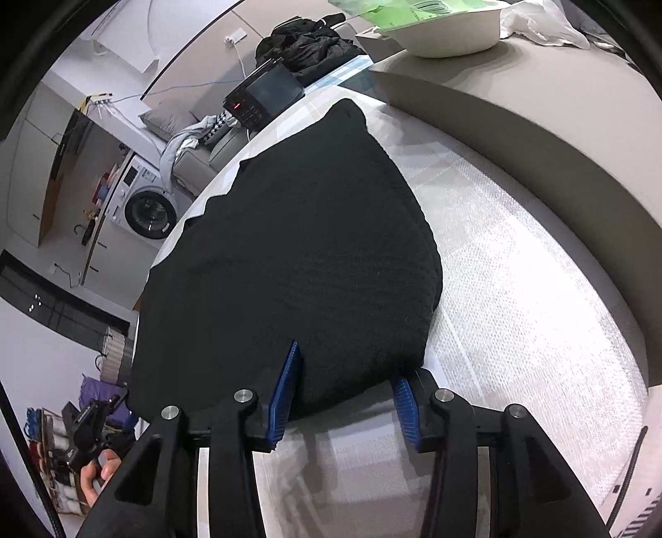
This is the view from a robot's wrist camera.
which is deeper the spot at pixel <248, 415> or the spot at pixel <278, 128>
the spot at pixel <278, 128>
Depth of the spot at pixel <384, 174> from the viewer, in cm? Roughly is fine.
16 cm
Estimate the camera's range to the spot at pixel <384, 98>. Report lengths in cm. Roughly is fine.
23 cm
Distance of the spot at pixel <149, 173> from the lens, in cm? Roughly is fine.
140 cm
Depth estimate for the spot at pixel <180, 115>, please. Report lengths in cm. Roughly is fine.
140 cm
